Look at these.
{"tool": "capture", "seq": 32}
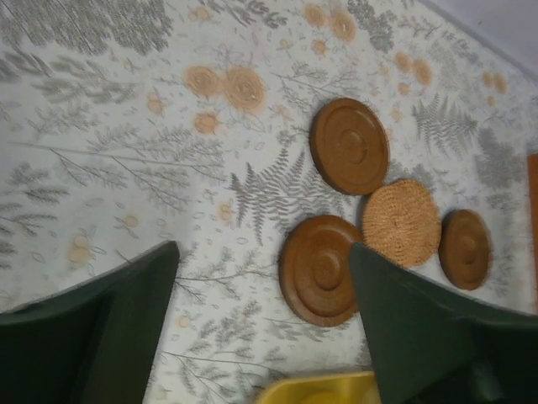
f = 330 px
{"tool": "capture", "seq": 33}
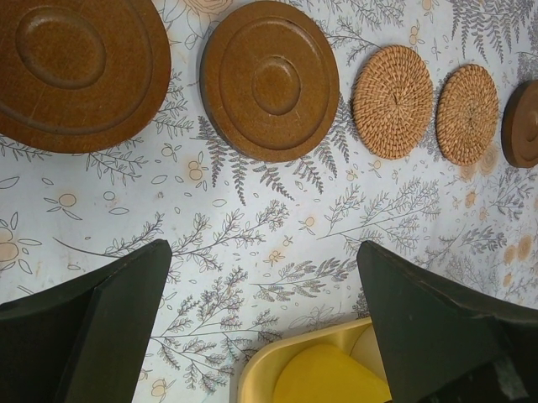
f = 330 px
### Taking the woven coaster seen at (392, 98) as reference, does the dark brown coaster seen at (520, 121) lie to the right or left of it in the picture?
right

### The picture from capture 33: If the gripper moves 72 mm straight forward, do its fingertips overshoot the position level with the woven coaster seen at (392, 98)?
nope

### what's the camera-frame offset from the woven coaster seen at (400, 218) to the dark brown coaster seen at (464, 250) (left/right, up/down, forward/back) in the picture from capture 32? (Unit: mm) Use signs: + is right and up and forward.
[112, -46, 62]

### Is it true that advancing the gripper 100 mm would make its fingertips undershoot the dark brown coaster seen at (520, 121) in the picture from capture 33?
yep

